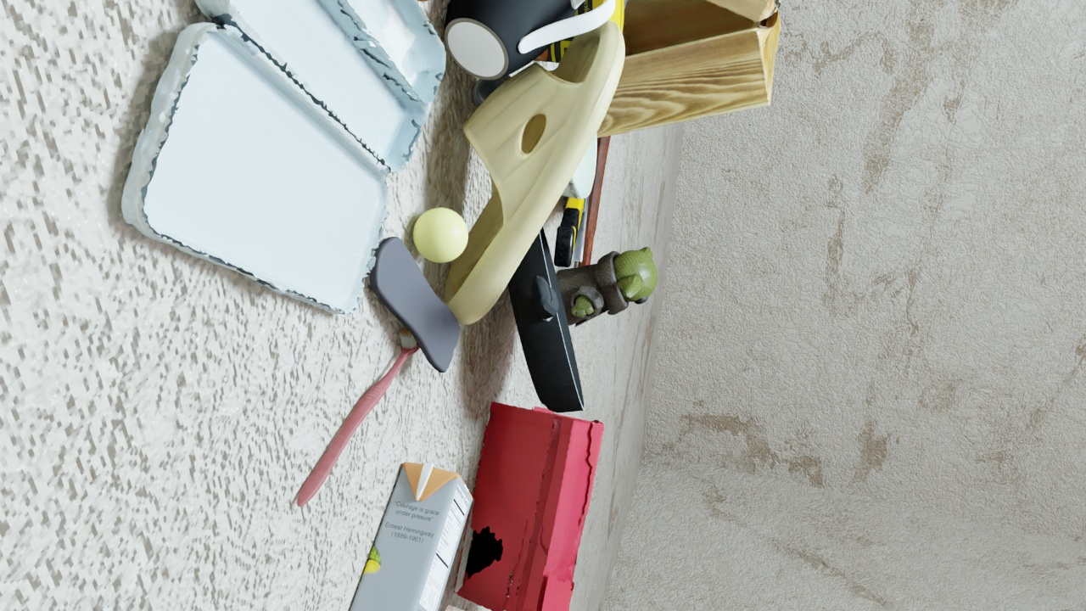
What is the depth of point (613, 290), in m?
1.01
